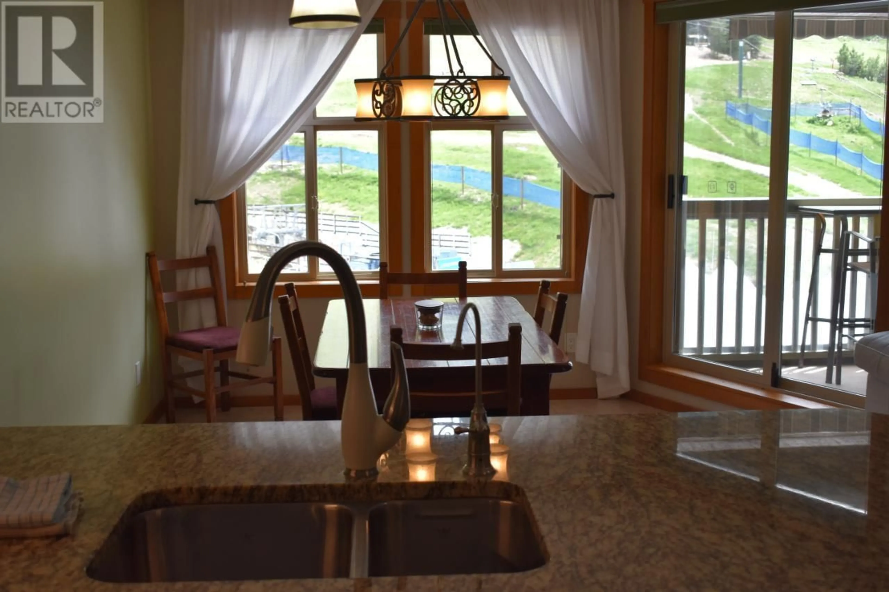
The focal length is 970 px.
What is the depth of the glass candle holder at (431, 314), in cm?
365.4
